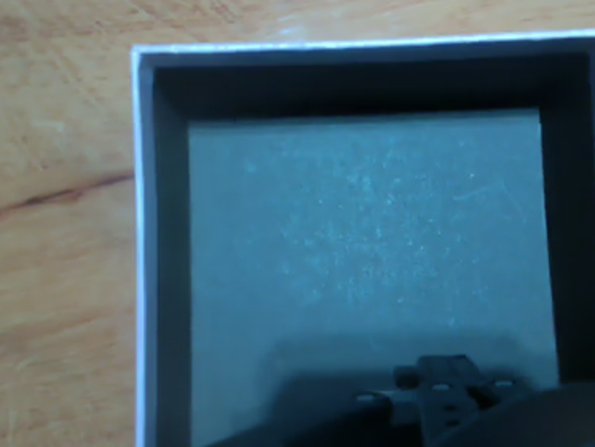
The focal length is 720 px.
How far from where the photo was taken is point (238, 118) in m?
0.288

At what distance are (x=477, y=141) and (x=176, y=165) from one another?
0.387 ft

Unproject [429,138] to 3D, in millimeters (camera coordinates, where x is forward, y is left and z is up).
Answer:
(285, -53, 34)

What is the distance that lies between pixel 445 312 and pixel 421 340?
0.048 ft

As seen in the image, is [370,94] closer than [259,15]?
Yes

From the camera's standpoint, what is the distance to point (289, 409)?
0.917 ft

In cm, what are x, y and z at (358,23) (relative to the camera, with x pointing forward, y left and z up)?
(29.6, -2.5, 8.3)

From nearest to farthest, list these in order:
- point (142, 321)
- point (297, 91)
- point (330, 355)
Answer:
point (142, 321) < point (297, 91) < point (330, 355)

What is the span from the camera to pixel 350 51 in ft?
0.729

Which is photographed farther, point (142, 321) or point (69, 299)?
point (69, 299)

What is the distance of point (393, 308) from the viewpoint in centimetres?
28.0

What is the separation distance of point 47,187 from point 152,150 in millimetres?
87

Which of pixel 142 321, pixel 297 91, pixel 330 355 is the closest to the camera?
pixel 142 321

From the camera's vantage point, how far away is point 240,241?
0.284 meters

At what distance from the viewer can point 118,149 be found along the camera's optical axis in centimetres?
29.6

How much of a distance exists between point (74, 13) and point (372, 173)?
140 millimetres

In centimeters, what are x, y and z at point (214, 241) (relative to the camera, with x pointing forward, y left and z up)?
(28.4, 3.3, -0.7)

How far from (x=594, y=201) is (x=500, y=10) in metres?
0.105

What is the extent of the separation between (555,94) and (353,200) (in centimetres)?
8.5

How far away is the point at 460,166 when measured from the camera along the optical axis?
0.283m

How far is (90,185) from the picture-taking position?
295 mm

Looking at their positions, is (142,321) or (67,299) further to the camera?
(67,299)

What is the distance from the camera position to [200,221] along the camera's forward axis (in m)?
0.285
